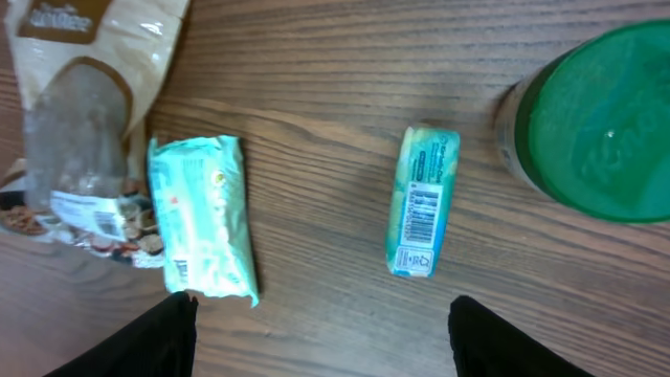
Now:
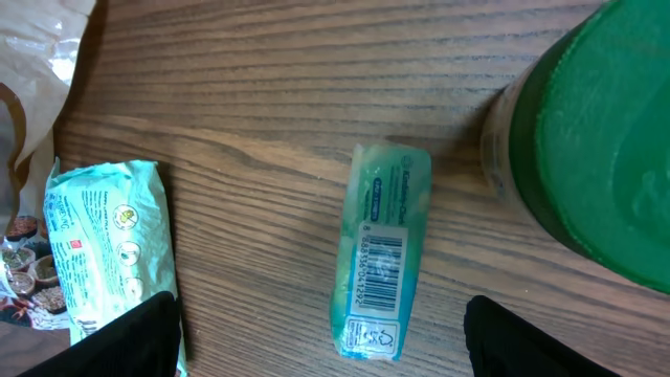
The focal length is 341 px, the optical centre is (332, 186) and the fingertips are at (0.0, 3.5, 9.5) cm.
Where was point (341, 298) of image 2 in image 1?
[394, 234]
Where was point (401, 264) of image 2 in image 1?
[436, 210]
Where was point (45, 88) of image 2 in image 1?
[147, 77]
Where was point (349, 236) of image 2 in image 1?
[400, 190]
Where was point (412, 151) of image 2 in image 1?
[448, 132]
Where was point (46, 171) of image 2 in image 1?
[142, 143]
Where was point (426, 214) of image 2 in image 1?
[455, 177]
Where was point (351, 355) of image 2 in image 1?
[399, 273]
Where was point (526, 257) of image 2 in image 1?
[524, 212]
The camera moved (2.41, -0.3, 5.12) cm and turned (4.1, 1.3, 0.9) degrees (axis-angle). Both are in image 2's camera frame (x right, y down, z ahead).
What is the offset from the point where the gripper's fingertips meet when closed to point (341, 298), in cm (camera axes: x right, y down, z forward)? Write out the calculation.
Same point in image 1: (394, 234)
Lens distortion: small
Without the rotation = (394, 234) rotated by (-4.1, -1.3, -0.9) degrees = (388, 258)
Shift in x = 388 - 341 = 47 px
Pixels from centre = 388 - 332 = 56 px
Depth = (focal length * move right - pixels from centre * move ahead) / shift = (341 * 2.41 - 56 * 5.12) / 47 = (821.81 - 286.72) / 47 = 535.09 / 47 = 11.4 cm
Right of the camera = (x - centre x) * depth / focal length = (341 - 332) * 11.4 / 341 = 0.3 cm
Down from the camera = (y - centre y) * depth / focal length = (298 - 186) * 11.4 / 341 = 3.7 cm
From the fingertips = (right, down, depth) - fingertips = (0.3, 3.7, 11.4) - (0.0, 3.5, 9.5) = (0.3, 0.2, 1.9) cm
Would closing now pinch that exact spot? no
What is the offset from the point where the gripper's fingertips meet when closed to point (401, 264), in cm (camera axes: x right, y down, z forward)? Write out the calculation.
Same point in image 1: (436, 210)
Lens distortion: small
Without the rotation = (436, 210) rotated by (-4.1, -1.3, -0.9) degrees = (429, 233)
Shift in y = 233 - 264 = -31 px
Pixels from centre = 233 - 186 = 47 px
Depth = (focal length * move down - pixels from centre * move ahead) / shift = (341 * (-0.3) - 47 * 5.12) / (-31) = (-102.3 - 240.64) / (-31) = -342.94 / (-31) = 11.1 cm
Right of the camera = (x - centre x) * depth / focal length = (401 - 332) * 11.1 / 341 = 2.2 cm
Down from the camera = (y - centre y) * depth / focal length = (264 - 186) * 11.1 / 341 = 2.5 cm
From the fingertips = (right, down, depth) - fingertips = (2.2, 2.5, 11.1) - (0.0, 3.5, 9.5) = (2.2, -1.0, 1.6) cm
Would closing now pinch that exact spot? no
